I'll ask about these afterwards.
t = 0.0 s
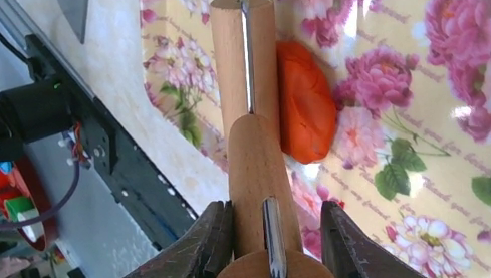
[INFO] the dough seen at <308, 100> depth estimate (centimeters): 21.4
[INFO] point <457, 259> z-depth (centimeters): 19.4
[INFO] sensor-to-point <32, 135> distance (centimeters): 49.9
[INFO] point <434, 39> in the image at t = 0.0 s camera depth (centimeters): 16.4
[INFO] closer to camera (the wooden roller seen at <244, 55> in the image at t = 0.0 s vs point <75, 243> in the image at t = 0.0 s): wooden roller seen at <244, 55> in the image at t = 0.0 s
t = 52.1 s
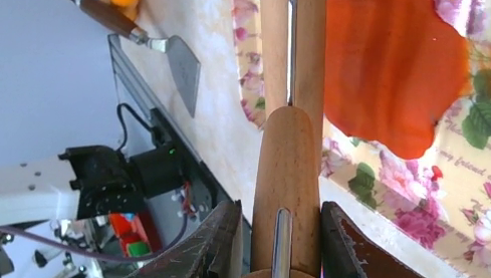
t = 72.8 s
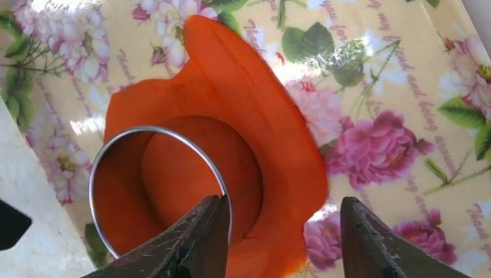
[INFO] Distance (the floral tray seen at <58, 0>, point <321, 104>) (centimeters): 14.5
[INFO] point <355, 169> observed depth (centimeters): 17.9
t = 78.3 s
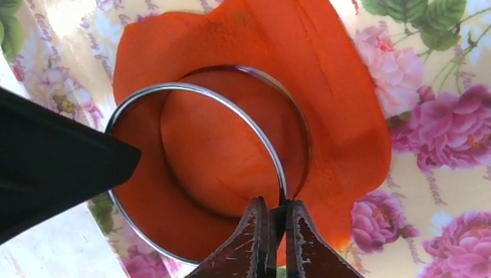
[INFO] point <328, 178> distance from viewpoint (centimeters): 16.5
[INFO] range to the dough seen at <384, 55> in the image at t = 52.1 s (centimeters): 21.8
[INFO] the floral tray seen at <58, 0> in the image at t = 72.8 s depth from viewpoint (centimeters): 22.9
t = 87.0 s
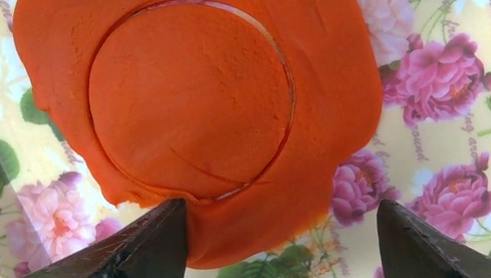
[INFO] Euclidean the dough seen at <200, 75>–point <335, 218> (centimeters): 6.9
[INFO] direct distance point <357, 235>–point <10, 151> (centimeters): 12.2
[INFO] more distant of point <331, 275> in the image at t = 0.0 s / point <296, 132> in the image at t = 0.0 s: point <296, 132> in the image at t = 0.0 s
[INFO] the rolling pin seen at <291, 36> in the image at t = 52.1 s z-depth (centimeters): 17.8
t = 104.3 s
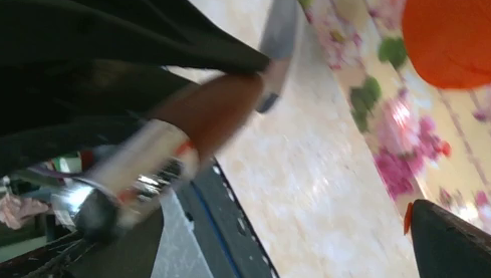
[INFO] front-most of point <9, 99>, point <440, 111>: point <9, 99>
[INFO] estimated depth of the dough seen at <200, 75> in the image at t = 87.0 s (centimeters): 14.0
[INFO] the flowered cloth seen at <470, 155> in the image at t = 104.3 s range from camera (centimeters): 20.4
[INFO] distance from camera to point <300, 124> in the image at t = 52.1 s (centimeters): 16.1
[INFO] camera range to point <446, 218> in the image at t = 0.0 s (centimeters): 18.9
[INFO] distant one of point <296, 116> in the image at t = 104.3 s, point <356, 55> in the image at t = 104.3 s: point <296, 116> in the image at t = 104.3 s
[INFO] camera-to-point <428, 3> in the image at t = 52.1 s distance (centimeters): 18.7
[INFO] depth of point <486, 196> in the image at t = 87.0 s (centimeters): 15.3
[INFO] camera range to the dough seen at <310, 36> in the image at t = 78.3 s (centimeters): 15.0
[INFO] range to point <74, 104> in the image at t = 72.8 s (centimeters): 23.9
